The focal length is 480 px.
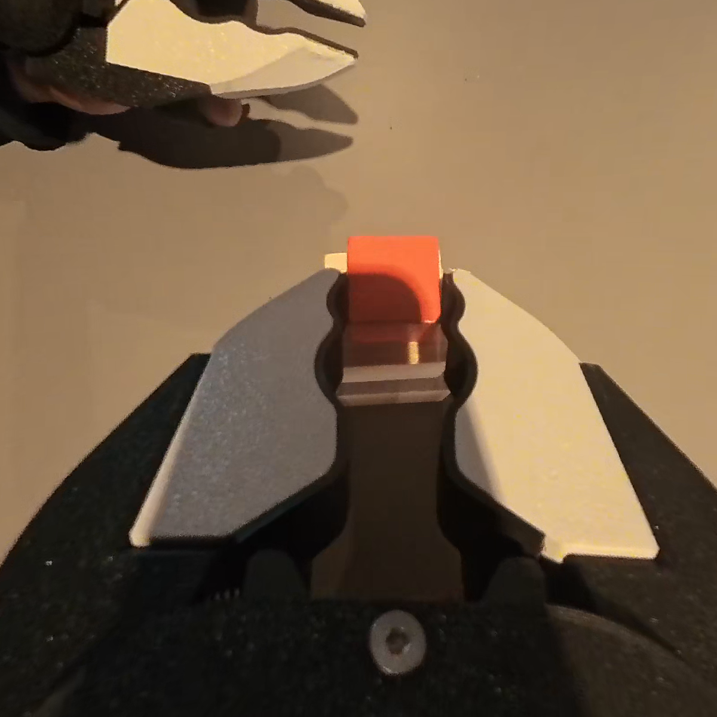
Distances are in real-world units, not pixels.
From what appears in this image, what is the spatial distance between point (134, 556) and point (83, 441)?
0.678ft

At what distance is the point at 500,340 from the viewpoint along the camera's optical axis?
0.310 feet

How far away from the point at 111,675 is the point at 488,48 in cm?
32.3

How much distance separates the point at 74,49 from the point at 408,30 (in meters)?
0.187

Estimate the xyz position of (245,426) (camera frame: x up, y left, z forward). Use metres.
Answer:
(-0.010, 0.017, 0.080)

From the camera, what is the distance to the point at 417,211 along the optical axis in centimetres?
25.3

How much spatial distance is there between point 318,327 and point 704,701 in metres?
0.078

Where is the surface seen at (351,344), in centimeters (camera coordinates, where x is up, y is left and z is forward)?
(0.5, 0.1, 13.8)

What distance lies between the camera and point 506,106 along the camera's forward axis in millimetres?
260

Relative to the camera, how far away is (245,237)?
0.257m

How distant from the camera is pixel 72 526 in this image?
0.069 meters

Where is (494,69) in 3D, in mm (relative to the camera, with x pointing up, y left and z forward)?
(174, -82, 264)

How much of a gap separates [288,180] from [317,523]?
22.4cm

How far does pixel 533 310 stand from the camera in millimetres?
240

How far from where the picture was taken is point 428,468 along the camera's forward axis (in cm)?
23.2

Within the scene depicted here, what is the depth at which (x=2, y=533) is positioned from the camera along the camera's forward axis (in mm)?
240

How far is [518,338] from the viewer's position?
9.5 centimetres
